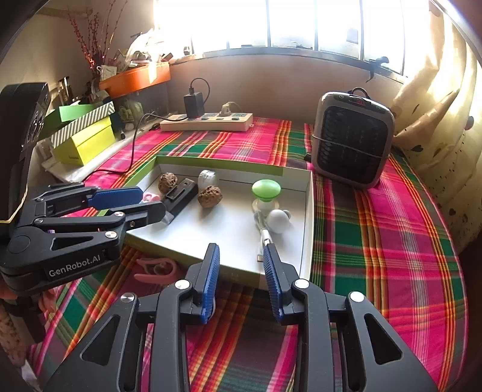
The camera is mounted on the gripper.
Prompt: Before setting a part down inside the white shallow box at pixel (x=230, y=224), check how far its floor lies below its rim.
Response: 3 centimetres

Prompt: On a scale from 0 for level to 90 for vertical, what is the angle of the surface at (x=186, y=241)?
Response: 1°

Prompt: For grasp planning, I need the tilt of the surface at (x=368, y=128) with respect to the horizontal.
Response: 84°

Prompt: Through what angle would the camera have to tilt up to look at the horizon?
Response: 41°

